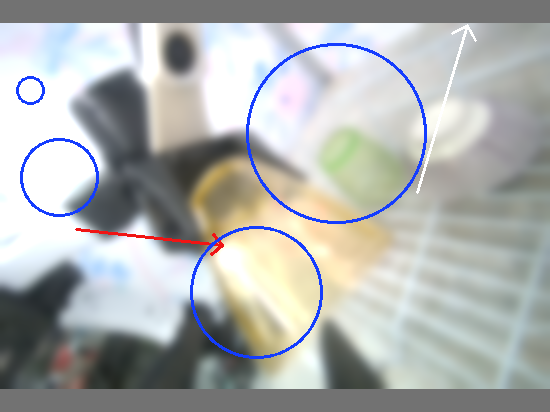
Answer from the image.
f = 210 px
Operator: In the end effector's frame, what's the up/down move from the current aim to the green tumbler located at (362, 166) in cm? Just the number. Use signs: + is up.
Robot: 1.3
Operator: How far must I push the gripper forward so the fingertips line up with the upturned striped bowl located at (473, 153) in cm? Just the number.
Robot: 13.2
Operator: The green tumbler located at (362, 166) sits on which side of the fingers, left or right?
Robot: right
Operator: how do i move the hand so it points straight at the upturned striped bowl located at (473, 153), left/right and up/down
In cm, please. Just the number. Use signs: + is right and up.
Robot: (20.0, 4.4)
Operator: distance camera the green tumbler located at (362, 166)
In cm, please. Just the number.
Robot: 27.1
